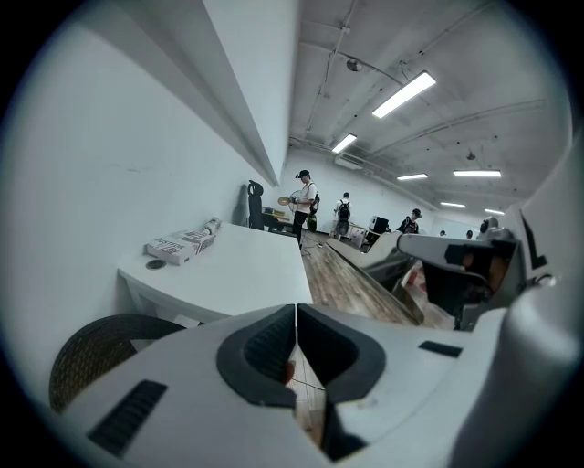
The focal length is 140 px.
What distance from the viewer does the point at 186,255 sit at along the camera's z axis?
41.2cm

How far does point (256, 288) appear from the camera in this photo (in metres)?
0.392

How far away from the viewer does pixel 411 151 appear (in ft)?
9.684

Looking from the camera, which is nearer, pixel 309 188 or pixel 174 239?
pixel 174 239

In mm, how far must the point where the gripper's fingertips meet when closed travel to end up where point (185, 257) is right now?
484

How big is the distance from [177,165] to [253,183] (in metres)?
1.001

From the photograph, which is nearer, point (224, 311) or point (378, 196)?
point (224, 311)

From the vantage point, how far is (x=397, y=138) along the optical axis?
106.34 inches

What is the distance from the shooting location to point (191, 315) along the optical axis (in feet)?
0.886

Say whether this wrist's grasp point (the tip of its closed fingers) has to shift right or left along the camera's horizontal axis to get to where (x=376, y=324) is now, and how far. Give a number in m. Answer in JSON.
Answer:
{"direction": "right", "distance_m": 0.044}

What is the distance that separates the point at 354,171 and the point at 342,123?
219.9 cm

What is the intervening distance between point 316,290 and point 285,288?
57.91 inches

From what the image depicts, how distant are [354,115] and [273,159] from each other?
2.385 m

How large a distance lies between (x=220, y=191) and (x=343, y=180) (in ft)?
15.941

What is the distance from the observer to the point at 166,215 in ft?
1.451

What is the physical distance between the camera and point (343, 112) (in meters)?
2.443

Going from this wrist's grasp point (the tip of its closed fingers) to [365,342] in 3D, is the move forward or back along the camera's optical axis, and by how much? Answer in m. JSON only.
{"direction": "back", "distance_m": 0.057}

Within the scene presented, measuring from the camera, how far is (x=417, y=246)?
0.390 ft

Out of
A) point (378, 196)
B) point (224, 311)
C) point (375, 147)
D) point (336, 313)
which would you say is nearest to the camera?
point (336, 313)

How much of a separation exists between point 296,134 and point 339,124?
1.420 meters

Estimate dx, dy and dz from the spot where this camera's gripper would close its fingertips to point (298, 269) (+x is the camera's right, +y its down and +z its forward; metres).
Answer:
(0.017, 0.098, 0.471)

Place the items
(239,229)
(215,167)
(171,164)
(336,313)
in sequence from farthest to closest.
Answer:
1. (239,229)
2. (215,167)
3. (171,164)
4. (336,313)

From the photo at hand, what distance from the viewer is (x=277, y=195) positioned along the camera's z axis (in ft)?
15.900

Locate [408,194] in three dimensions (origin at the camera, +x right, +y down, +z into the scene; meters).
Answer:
(5.005, -1.727, 4.843)

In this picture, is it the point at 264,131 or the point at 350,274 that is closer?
the point at 264,131

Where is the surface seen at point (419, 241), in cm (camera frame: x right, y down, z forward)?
(13.6, 0.8, 11.8)

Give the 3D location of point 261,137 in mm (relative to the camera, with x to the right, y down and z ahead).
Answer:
(-262, -800, 993)
